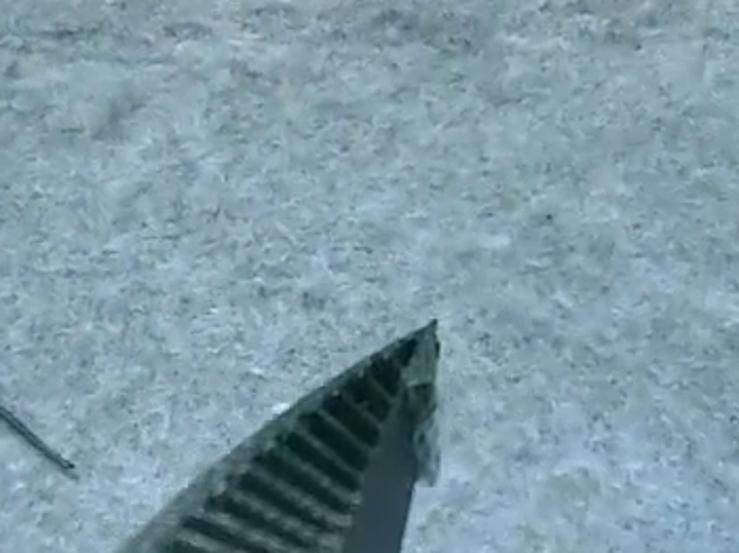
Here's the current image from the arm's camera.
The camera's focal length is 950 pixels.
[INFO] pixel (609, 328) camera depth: 21 centimetres
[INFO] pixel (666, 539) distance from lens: 20 centimetres
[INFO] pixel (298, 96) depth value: 23 centimetres
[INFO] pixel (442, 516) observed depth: 21 centimetres
